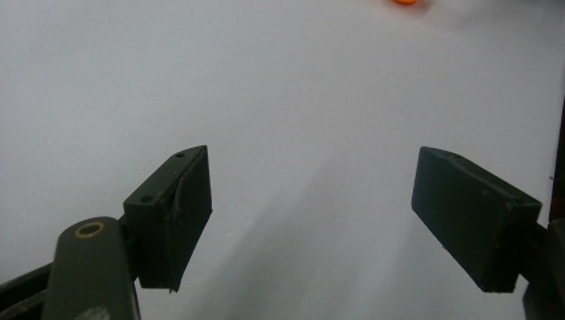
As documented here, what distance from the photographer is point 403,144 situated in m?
0.17

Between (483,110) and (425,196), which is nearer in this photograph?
(425,196)

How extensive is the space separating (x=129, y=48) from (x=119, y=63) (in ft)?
0.05

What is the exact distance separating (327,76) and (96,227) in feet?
0.55

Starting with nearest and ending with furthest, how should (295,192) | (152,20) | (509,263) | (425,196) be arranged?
(509,263), (425,196), (295,192), (152,20)

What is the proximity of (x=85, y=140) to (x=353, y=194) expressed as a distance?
152 mm

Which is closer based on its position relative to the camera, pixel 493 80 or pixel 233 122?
pixel 233 122

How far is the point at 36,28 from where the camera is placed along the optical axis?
0.21m

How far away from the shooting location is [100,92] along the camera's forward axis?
182 millimetres

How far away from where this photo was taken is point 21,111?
6.77 inches

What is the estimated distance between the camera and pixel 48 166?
0.15 meters

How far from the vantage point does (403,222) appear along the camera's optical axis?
14.3 cm

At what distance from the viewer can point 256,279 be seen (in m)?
0.13

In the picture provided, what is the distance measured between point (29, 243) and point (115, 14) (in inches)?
7.19

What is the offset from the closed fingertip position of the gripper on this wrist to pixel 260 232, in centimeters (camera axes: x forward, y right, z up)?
(2.6, -2.0, -3.2)

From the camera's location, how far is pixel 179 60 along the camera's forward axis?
0.20 meters

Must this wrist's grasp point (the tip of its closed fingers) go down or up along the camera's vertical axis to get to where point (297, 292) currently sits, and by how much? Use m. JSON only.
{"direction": "down", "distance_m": 0.055}

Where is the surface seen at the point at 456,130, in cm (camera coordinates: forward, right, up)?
(17.7, 10.7, 1.9)

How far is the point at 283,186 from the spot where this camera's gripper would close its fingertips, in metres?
0.04

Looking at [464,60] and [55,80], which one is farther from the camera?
[464,60]

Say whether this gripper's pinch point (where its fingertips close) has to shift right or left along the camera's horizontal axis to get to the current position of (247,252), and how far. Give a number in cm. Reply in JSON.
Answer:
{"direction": "left", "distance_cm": 2.6}

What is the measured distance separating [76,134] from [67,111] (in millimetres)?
20

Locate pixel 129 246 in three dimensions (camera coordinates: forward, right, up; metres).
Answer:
(0.065, -0.034, -0.019)

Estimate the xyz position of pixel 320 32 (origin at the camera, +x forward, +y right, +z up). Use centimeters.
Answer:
(22.5, 2.9, 10.0)

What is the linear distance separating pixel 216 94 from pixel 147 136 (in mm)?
50

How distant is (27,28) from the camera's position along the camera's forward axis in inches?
8.42

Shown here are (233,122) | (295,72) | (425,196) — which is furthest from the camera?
(295,72)
